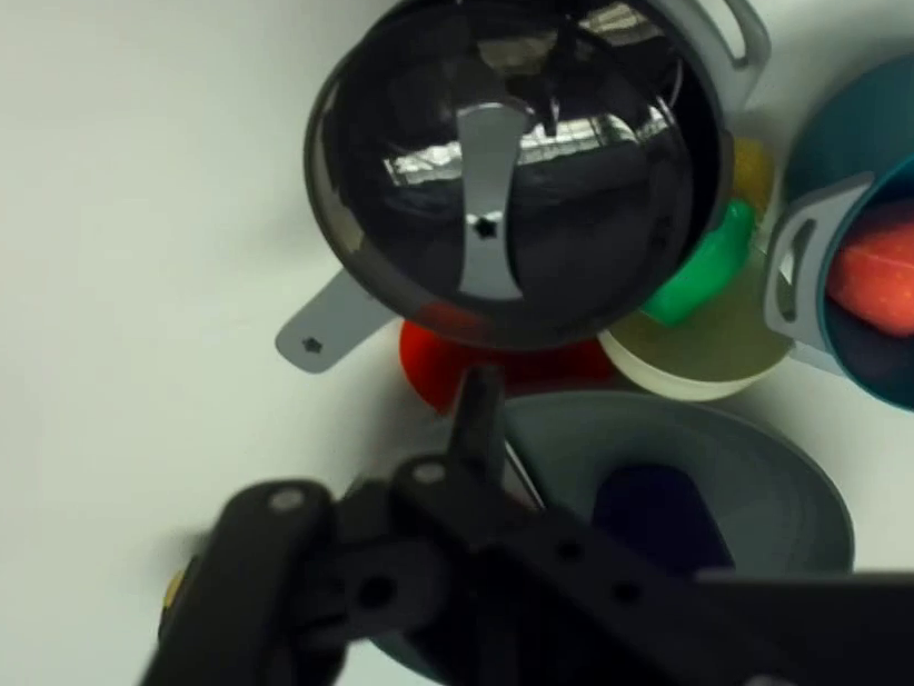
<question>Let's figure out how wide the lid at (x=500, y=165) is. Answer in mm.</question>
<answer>About 108 millimeters.</answer>
